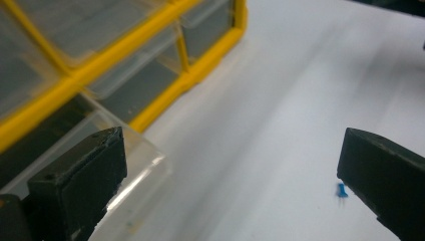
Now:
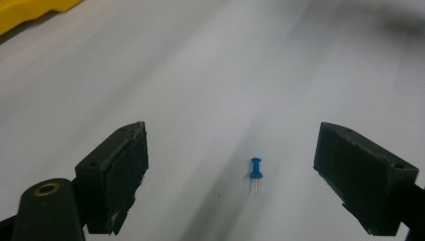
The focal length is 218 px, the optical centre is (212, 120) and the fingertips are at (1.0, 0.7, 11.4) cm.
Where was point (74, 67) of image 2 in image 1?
[214, 120]
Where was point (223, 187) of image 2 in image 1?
[320, 201]
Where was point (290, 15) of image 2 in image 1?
[354, 75]
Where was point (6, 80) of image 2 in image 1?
[177, 129]
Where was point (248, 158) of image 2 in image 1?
[335, 183]
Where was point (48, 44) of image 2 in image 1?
[196, 105]
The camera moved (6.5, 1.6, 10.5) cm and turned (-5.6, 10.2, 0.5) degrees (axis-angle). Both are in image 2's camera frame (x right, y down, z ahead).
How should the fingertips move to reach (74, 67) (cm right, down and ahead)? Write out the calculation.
Same point in image 1: (214, 120)
Lens distortion: small
Without the rotation = (214, 120) rotated by (5.6, -10.2, -0.5) degrees = (175, 99)
Disparity in x = 175 - 74 = 101 px
Pixels from centre = 175 - 212 = -37 px
Depth = (focal length * move right - pixels from centre * move ahead) / disparity = (218 * 6.5 - (-37) * 10.5) / 101 = (1417 - (-388.5)) / 101 = 1805.5 / 101 = 17.9 cm
Right of the camera = (x - centre x) * depth / focal length = (74 - 212) * 17.9 / 218 = -11.3 cm
Down from the camera = (y - centre y) * depth / focal length = (67 - 120) * 17.9 / 218 = -4.4 cm
From the fingertips = (right, down, depth) - fingertips = (-11.3, -4.4, 17.9) - (1.0, 0.7, 11.4) = (-12.3, -5.1, 6.5) cm
Between the fingers? no
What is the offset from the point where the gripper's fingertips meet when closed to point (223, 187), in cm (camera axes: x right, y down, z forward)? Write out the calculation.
Same point in image 1: (320, 201)
Lens distortion: small
Without the rotation = (320, 201) rotated by (5.6, -10.2, -0.5) degrees = (273, 172)
Disparity in x = 273 - 223 = 50 px
Pixels from centre = 273 - 212 = 61 px
Depth = (focal length * move right - pixels from centre * move ahead) / disparity = (218 * 6.5 - 61 * 10.5) / 50 = (1417 - 640.5) / 50 = 776.5 / 50 = 15.5 cm
Right of the camera = (x - centre x) * depth / focal length = (223 - 212) * 15.5 / 218 = 0.8 cm
Down from the camera = (y - centre y) * depth / focal length = (187 - 120) * 15.5 / 218 = 4.8 cm
From the fingertips = (right, down, depth) - fingertips = (0.8, 4.8, 15.5) - (1.0, 0.7, 11.4) = (-0.2, 4.1, 4.1) cm
Between the fingers? no
